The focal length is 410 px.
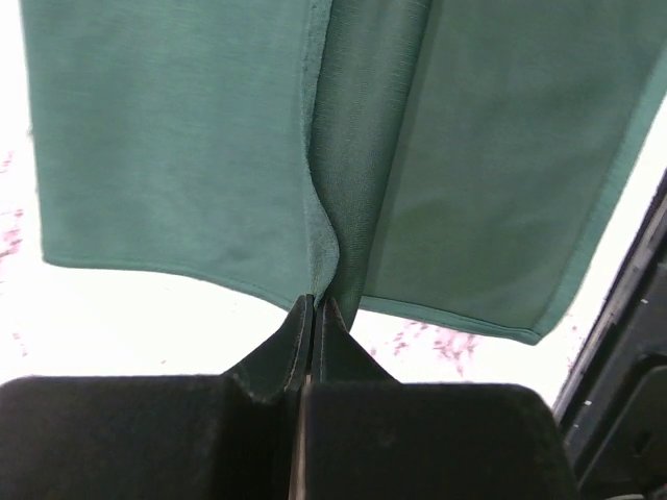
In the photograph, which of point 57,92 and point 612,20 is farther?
point 57,92

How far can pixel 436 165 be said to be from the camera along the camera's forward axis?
6.80 inches

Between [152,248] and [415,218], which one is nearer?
[415,218]

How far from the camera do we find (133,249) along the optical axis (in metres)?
0.211

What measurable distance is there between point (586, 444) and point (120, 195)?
0.272 meters

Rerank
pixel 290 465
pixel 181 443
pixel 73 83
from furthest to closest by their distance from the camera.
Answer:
pixel 73 83, pixel 290 465, pixel 181 443

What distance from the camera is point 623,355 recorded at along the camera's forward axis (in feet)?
0.626

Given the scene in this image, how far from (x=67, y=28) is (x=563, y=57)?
206 millimetres

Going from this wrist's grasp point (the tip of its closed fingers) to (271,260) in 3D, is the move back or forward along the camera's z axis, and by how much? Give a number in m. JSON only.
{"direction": "forward", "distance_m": 0.052}

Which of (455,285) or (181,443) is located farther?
(455,285)

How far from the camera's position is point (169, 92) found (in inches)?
7.07

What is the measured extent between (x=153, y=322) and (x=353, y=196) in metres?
0.136

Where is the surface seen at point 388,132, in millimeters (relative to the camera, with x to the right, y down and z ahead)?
(21, -50, 167)

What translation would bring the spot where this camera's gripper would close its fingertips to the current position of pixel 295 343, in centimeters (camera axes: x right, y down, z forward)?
(-0.3, 0.3, -5.1)

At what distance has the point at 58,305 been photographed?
0.763 ft

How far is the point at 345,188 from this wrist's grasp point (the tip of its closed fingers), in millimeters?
55

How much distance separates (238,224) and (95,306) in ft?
0.342

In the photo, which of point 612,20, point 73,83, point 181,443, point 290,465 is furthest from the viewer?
point 73,83

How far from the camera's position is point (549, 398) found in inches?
8.02

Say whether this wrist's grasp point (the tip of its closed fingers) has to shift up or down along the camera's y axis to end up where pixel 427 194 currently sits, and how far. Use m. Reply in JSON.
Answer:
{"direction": "up", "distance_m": 0.045}

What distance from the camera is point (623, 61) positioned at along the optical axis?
14.9 centimetres

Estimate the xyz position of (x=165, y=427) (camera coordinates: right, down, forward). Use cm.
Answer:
(-1.3, 1.4, 3.2)

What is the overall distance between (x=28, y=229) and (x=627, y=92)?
0.942 feet

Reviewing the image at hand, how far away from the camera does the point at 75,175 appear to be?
0.660 feet

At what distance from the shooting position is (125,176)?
0.647 ft

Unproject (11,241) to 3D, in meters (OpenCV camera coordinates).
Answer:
(-0.178, -0.008, 0.222)
